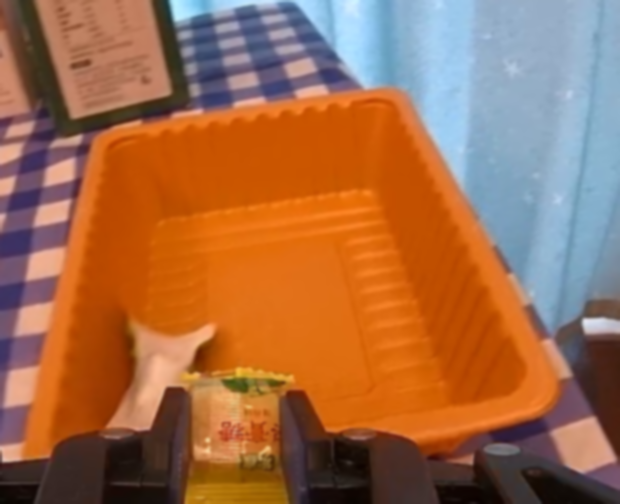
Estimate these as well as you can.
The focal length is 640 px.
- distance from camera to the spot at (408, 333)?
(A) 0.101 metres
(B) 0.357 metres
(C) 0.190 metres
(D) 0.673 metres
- (B)
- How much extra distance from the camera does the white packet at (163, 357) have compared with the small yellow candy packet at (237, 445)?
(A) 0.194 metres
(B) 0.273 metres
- (A)
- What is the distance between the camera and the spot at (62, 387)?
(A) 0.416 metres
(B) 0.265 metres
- (B)
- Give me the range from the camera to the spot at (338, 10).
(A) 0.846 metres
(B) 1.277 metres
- (A)
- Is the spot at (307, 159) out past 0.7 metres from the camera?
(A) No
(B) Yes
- (A)
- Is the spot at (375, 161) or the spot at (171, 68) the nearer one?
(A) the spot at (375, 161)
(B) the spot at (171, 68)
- (A)
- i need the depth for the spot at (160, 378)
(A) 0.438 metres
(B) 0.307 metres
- (B)
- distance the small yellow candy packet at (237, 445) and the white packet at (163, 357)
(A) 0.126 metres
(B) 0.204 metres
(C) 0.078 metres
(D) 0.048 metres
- (B)
